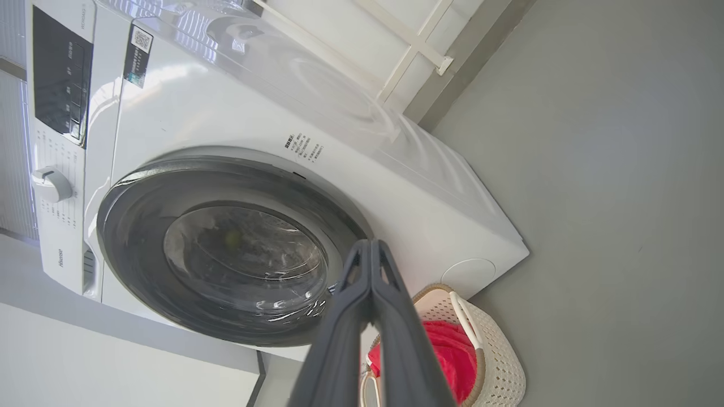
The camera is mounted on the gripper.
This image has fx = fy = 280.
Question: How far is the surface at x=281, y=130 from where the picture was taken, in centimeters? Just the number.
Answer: 34.9

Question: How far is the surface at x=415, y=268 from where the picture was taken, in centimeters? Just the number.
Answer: 48.7

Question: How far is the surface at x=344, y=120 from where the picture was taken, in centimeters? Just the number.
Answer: 41.9

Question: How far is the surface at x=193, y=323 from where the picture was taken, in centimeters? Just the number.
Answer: 54.1

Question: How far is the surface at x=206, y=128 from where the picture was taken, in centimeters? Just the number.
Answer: 34.9

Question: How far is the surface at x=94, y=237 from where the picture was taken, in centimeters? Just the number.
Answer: 45.5

